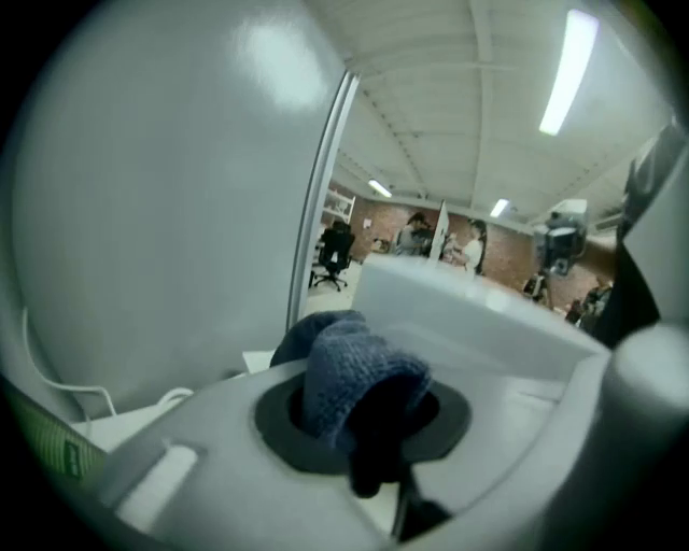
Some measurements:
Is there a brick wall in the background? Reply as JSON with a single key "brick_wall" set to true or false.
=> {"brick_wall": true}
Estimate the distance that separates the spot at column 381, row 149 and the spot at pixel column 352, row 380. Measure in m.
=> 3.7
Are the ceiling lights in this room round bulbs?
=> No, they are long, straight strips of light.
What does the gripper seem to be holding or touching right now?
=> It seems to be touching a blue, knitted-looking piece of fabric at the dark-rimmed opening.
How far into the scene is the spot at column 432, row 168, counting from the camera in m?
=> 2.9
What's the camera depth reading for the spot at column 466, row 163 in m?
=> 2.2
